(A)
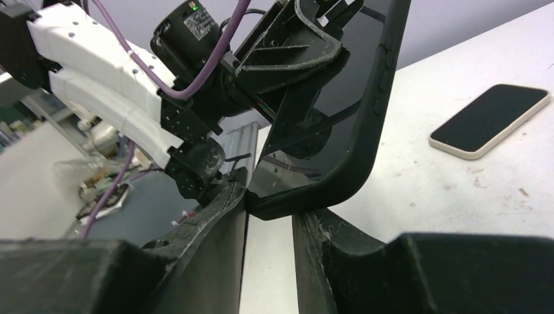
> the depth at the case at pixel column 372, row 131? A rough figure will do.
10 centimeters
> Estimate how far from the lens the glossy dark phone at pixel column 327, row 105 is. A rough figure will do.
13 centimeters
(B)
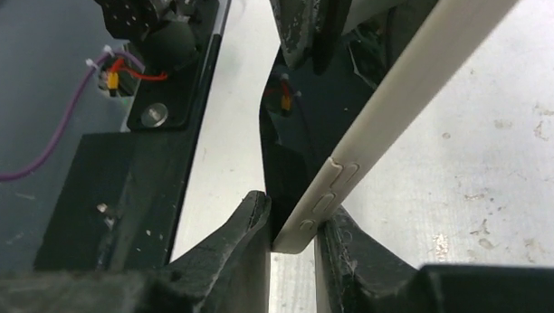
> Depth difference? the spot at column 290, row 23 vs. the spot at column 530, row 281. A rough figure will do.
9 centimeters
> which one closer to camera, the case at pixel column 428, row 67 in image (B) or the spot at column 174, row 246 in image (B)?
the case at pixel column 428, row 67 in image (B)
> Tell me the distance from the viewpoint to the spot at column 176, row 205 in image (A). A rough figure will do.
61 centimeters
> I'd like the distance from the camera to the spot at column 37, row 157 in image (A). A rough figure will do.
236 centimeters
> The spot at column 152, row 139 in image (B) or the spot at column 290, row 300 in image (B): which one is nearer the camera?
the spot at column 290, row 300 in image (B)
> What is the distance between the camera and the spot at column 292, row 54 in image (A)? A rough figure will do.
19 centimeters
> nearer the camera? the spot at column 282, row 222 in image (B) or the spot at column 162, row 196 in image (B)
the spot at column 282, row 222 in image (B)
